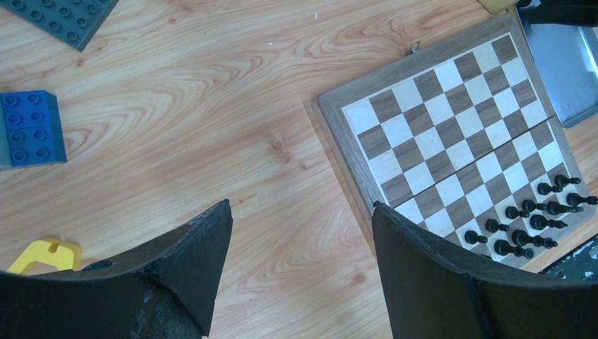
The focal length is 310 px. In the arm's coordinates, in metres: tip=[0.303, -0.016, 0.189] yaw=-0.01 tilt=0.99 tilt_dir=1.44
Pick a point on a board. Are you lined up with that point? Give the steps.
Board: at (443, 130)
Going straight down, the gripper lands at: (269, 202)
Gap right in the image ≈ 0.195 m
Gap up in the image ≈ 0.086 m
Image right, in the arm's axes = (cos(yaw), sin(yaw)) = (cos(-0.01), sin(-0.01)) = (1.000, -0.010)
Image up, in the arm's axes = (-sin(yaw), cos(yaw)) = (0.010, 1.000)
Move = gap right × image right + gap up × image up = 0.195 × (1.000, -0.010) + 0.086 × (0.010, 1.000) = (0.196, 0.084) m
Goal = tip + move = (0.303, -0.016) + (0.196, 0.084) = (0.499, 0.068) m
Distance to move = √(0.196² + 0.084²) = 0.213 m
Lined up (within 0.02 m)? 0.213 ≥ 0.02, so no
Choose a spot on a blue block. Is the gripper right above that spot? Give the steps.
Blue block: at (29, 107)
Going straight down, the gripper lands at: (269, 202)
Gap right in the image ≈ -0.214 m
Gap up in the image ≈ 0.080 m
Image right, in the arm's axes = (cos(yaw), sin(yaw)) = (cos(-0.01), sin(-0.01)) = (1.000, -0.010)
Image up, in the arm's axes = (-sin(yaw), cos(yaw)) = (0.010, 1.000)
Move = gap right × image right + gap up × image up = -0.214 × (1.000, -0.010) + 0.080 × (0.010, 1.000) = (-0.213, 0.082) m
Goal = tip + move = (0.303, -0.016) + (-0.213, 0.082) = (0.090, 0.066) m
Distance to move = √((-0.213)² + 0.082²) = 0.228 m
Lined up (within 0.02 m)? 0.228 ≥ 0.02, so no
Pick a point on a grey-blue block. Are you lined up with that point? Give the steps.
Grey-blue block: at (71, 19)
Going straight down, the gripper lands at: (269, 202)
Gap right in the image ≈ -0.192 m
Gap up in the image ≈ 0.168 m
Image right, in the arm's axes = (cos(yaw), sin(yaw)) = (cos(-0.01), sin(-0.01)) = (1.000, -0.010)
Image up, in the arm's axes = (-sin(yaw), cos(yaw)) = (0.010, 1.000)
Move = gap right × image right + gap up × image up = -0.192 × (1.000, -0.010) + 0.168 × (0.010, 1.000) = (-0.190, 0.170) m
Goal = tip + move = (0.303, -0.016) + (-0.190, 0.170) = (0.113, 0.154) m
Distance to move = √((-0.190)² + 0.170²) = 0.255 m
Lined up (within 0.02 m)? 0.255 ≥ 0.02, so no
